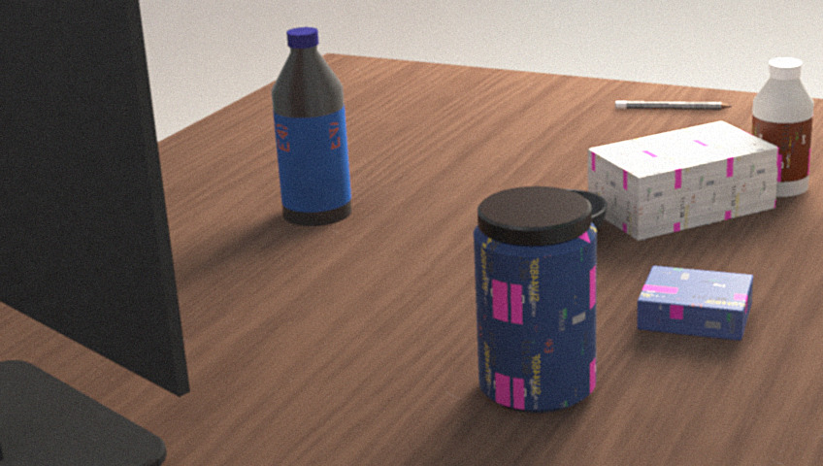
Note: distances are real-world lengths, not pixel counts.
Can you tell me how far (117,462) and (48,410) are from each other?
0.334 ft

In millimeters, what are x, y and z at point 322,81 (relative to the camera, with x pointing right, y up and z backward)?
(-84, 143, -1302)

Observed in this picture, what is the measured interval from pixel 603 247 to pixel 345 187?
26.1cm

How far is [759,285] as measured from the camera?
1173 mm

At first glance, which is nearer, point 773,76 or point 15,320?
point 15,320

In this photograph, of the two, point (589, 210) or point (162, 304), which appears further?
point (589, 210)

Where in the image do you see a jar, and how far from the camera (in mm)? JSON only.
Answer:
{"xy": [536, 298], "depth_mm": 957}

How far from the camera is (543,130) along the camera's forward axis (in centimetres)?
157.1

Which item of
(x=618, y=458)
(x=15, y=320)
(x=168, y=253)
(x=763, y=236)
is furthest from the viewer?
(x=763, y=236)

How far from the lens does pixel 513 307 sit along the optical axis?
964 mm

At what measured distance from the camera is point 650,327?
43.52 inches

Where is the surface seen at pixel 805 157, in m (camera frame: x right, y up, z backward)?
(0.383, 0.073, -1.344)

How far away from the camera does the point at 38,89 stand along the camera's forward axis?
76.2 cm

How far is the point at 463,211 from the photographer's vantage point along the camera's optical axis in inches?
53.60

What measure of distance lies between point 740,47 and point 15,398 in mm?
3531

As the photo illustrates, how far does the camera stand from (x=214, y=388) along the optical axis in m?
1.06

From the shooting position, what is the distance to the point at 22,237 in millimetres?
833

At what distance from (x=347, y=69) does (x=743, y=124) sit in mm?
550
